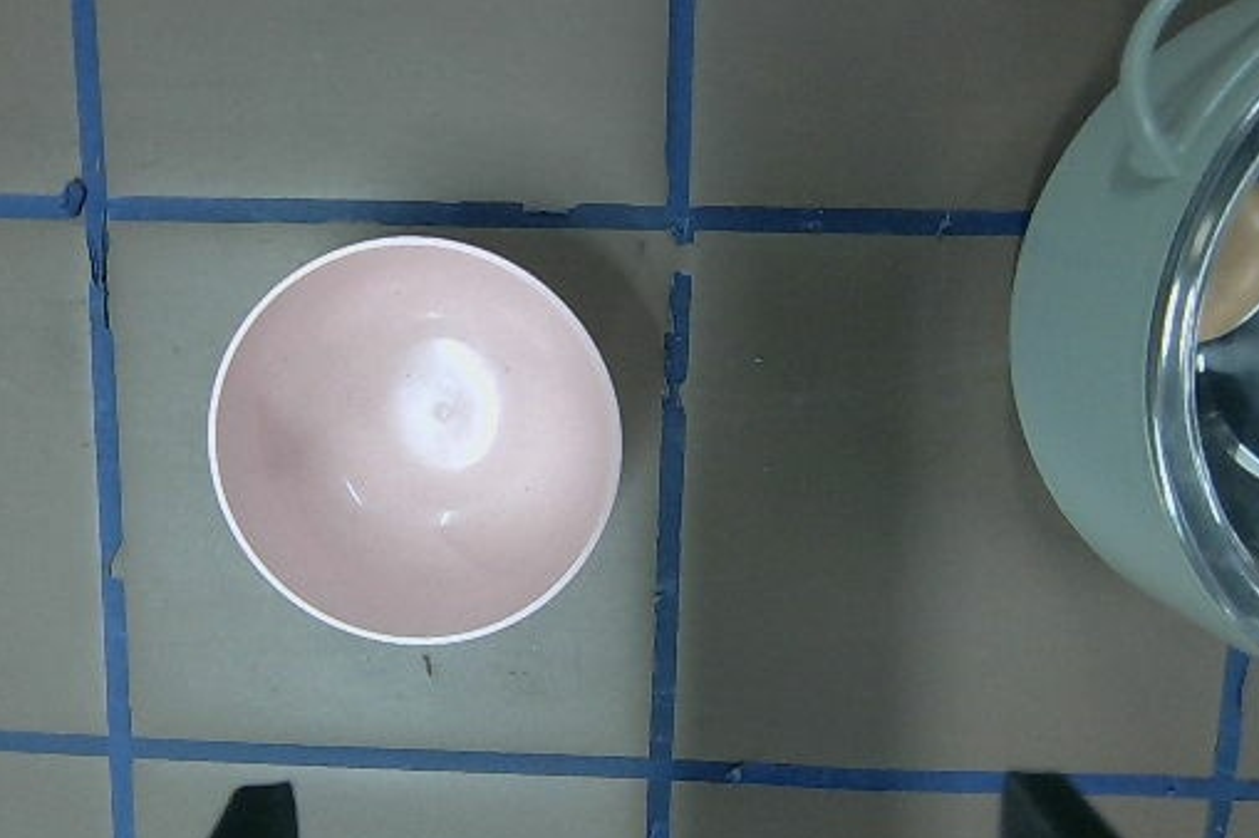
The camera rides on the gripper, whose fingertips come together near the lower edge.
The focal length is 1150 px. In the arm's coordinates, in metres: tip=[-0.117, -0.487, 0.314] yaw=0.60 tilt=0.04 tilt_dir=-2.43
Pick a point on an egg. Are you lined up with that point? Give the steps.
Egg: pixel (1252, 256)
Going straight down, the gripper lands at: (622, 479)
Offset right in the picture ≈ 0.206 m
Offset up in the picture ≈ 0.072 m
Picture right, in the arm's axes = (cos(yaw), sin(yaw)) = (cos(0.60), sin(0.60)) = (0.825, 0.565)
Picture up, in the arm's axes = (-sin(yaw), cos(yaw)) = (-0.565, 0.825)
Move = offset right * picture right + offset up * picture up = 0.206 * (0.825, 0.565) + 0.072 * (-0.565, 0.825) = (0.129, 0.176) m
Target = tip + move = (-0.117, -0.487) + (0.129, 0.176) = (0.012, -0.311) m
Length of the move = sqrt(0.129^2 + 0.176^2) = 0.218 m
Lined up (within 0.02 m)? 0.218 >= 0.02, so no
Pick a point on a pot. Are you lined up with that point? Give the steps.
Pot: pixel (1180, 445)
Going straight down, the gripper lands at: (622, 479)
Offset right in the picture ≈ 0.161 m
Offset up in the picture ≈ 0.019 m
Picture right, in the arm's axes = (cos(yaw), sin(yaw)) = (cos(0.60), sin(0.60)) = (0.825, 0.565)
Picture up, in the arm's axes = (-sin(yaw), cos(yaw)) = (-0.565, 0.825)
Move = offset right * picture right + offset up * picture up = 0.161 * (0.825, 0.565) + 0.019 * (-0.565, 0.825) = (0.122, 0.107) m
Target = tip + move = (-0.117, -0.487) + (0.122, 0.107) = (0.005, -0.380) m
Length of the move = sqrt(0.122^2 + 0.107^2) = 0.162 m
Lined up (within 0.02 m)? 0.162 >= 0.02, so no
